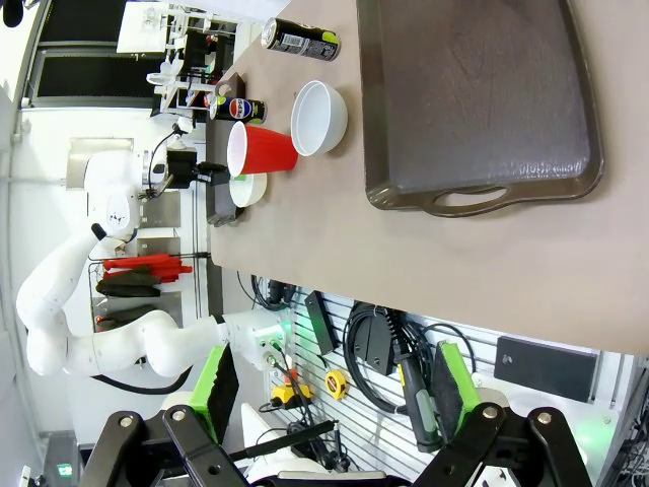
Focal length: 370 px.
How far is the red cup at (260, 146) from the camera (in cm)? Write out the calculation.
Physical size ≈ 7.9 cm
Edges: (258, 128), (264, 173)
Size in the image = √((264 - 258)² + (173 - 128)²) = 45 px
Depth = focal length × physical size / size in the image = 370 × 7.9 / 45 = 65.0 cm
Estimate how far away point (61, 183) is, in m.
3.610
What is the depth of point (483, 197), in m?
0.340
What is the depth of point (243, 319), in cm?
101.4
